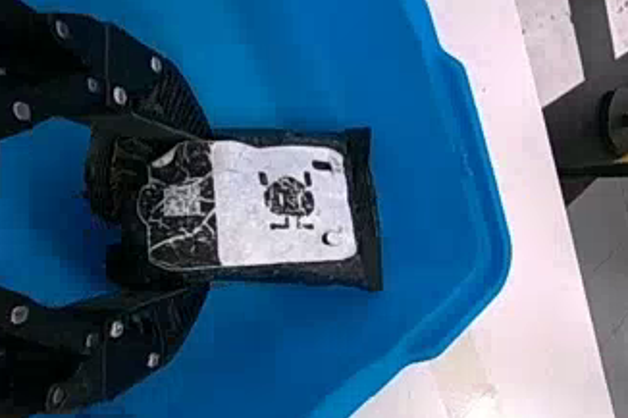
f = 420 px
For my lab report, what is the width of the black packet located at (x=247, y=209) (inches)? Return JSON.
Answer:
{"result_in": 2.6}
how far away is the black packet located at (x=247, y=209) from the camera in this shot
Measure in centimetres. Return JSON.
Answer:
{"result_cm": 17.7}
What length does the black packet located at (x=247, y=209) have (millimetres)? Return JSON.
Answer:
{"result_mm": 126}
